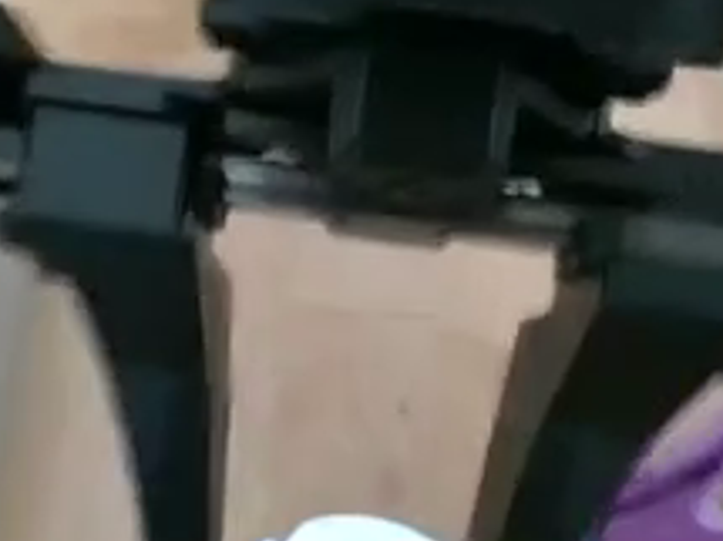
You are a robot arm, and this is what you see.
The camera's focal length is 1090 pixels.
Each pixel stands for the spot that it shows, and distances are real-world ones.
distance from point column 650, row 512 to point column 55, row 384: 0.17 meters
distance from point column 660, row 166 to point column 18, row 475: 0.20 meters
point column 18, row 475 distance to camera: 0.29 meters
camera range to point column 650, row 512: 0.29 meters
point column 660, row 166-point column 28, row 378 closer to camera: point column 660, row 166
point column 58, row 398 z-depth: 0.31 meters
true distance point column 72, row 529 to point column 58, row 398: 0.04 meters
point column 55, row 384 z distance from camera: 0.31 meters
